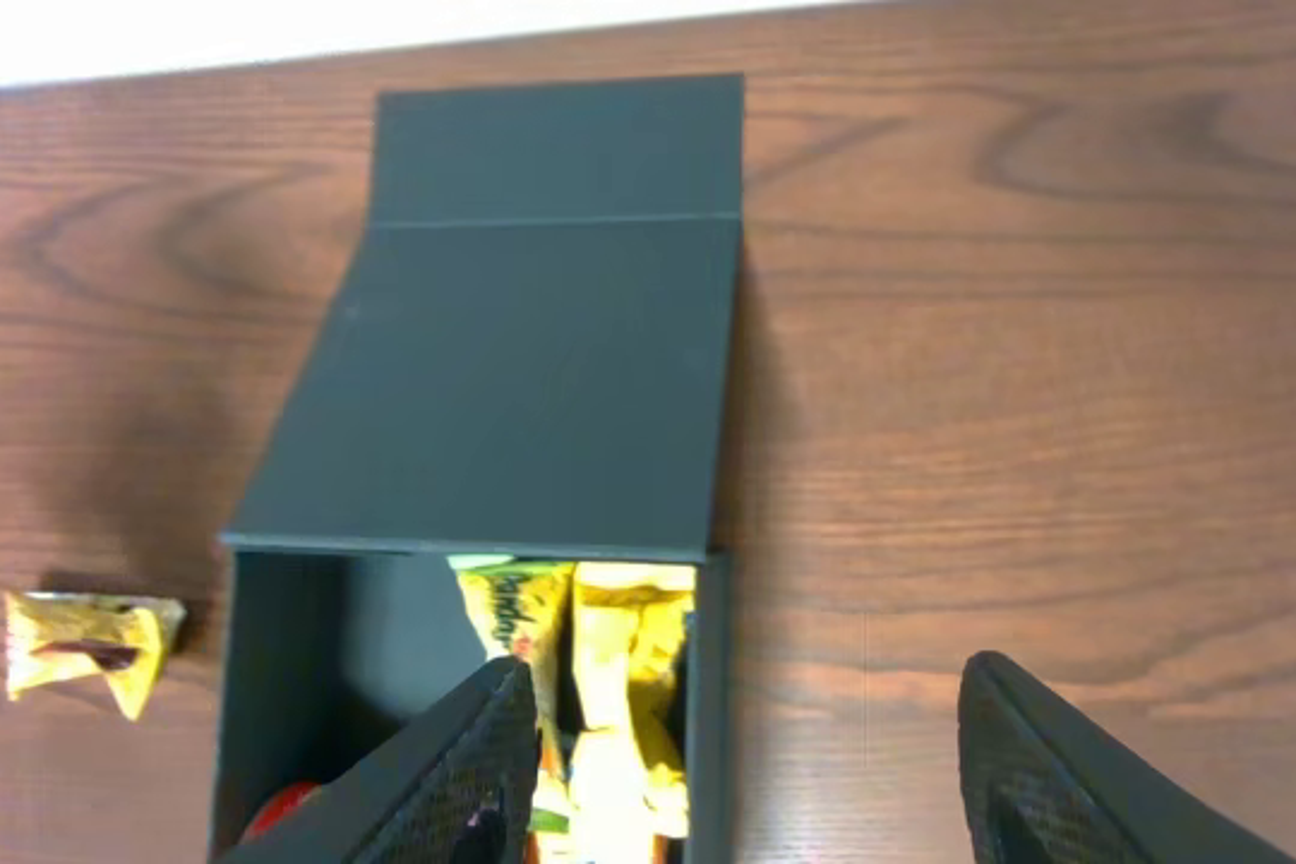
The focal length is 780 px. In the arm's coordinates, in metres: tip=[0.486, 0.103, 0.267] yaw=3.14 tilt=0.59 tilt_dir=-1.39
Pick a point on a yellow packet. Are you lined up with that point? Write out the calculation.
Yellow packet: at (80, 634)
Where the gripper would land: (813, 591)
Offset right in the picture ≈ -0.364 m
Offset up in the picture ≈ -0.025 m
Picture right, in the arm's axes = (cos(yaw), sin(yaw)) = (cos(3.14), sin(3.14)) = (-1.000, 0.002)
Picture up, in the arm's axes = (-sin(yaw), cos(yaw)) = (-0.002, -1.000)
Move = offset right × picture right + offset up × picture up = -0.364 × (-1.000, 0.002) + (-0.025) × (-0.002, -1.000) = (0.364, 0.024) m
Target = tip + move = (0.486, 0.103) + (0.364, 0.024) = (0.850, 0.127) m
Length of the move = √(0.364² + 0.024²) = 0.365 m
Lined up (within 0.02 m)? 0.365 ≥ 0.02, so no
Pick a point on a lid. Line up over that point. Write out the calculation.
Lid: at (500, 421)
Where the gripper would land: (813, 591)
Offset right in the picture ≈ -0.132 m
Offset up in the picture ≈ 0.074 m
Picture right, in the arm's axes = (cos(yaw), sin(yaw)) = (cos(3.14), sin(3.14)) = (-1.000, 0.002)
Picture up, in the arm's axes = (-sin(yaw), cos(yaw)) = (-0.002, -1.000)
Move = offset right × picture right + offset up × picture up = -0.132 × (-1.000, 0.002) + 0.074 × (-0.002, -1.000) = (0.132, -0.074) m
Target = tip + move = (0.486, 0.103) + (0.132, -0.074) = (0.618, 0.029) m
Length of the move = √(0.132² + (-0.074)²) = 0.151 m
Already lined up (within 0.02 m)? 0.151 ≥ 0.02, so no
